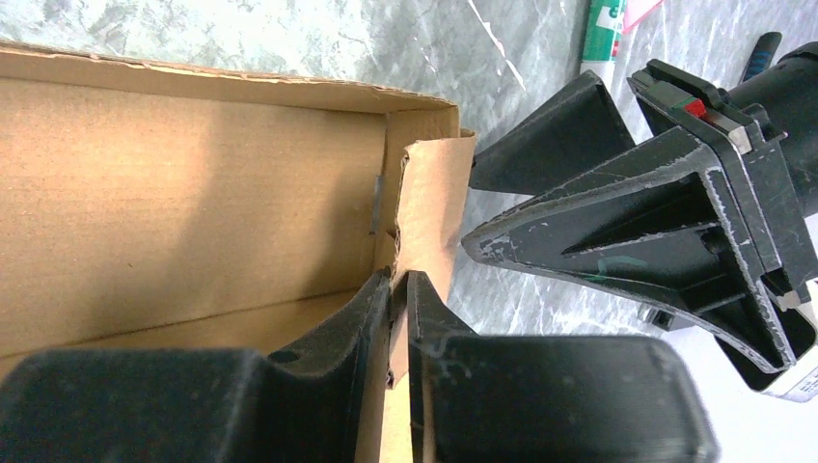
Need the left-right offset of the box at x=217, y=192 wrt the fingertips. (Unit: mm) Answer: Left by 71 mm
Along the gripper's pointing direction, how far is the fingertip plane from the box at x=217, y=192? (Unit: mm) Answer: 32 mm
